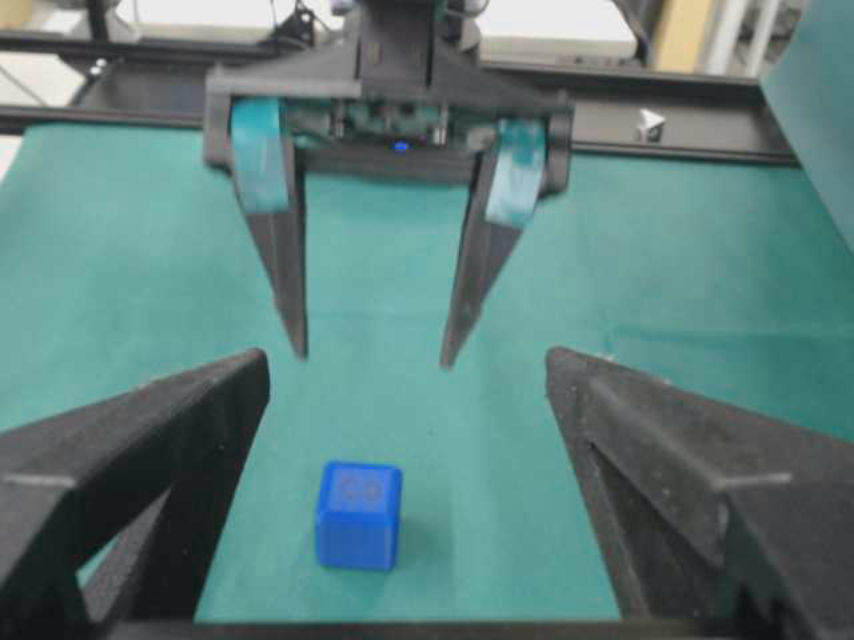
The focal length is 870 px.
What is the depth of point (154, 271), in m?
0.59
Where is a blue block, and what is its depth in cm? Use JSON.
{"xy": [356, 519], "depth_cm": 40.1}
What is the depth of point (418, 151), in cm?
29.2
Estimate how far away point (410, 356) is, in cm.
55.1
